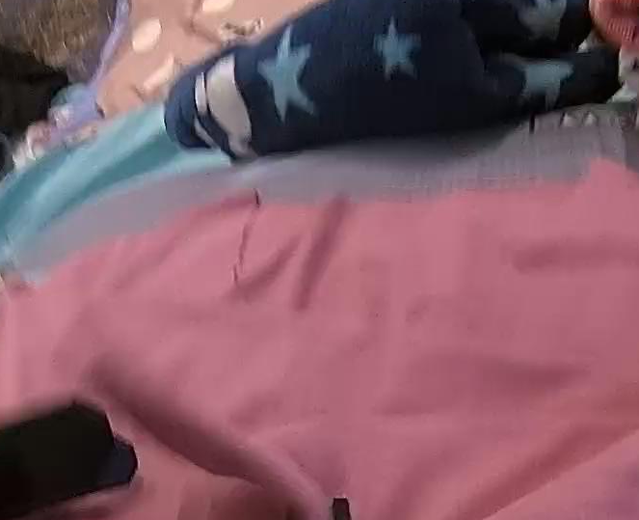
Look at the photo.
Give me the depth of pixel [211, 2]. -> Roughly 96.1 centimetres
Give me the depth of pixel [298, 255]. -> Roughly 25.6 centimetres
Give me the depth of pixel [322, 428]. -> Roughly 17.8 centimetres
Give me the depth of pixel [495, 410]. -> Roughly 16.0 centimetres
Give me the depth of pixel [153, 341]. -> Roughly 25.3 centimetres
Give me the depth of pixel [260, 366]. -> Roughly 21.3 centimetres
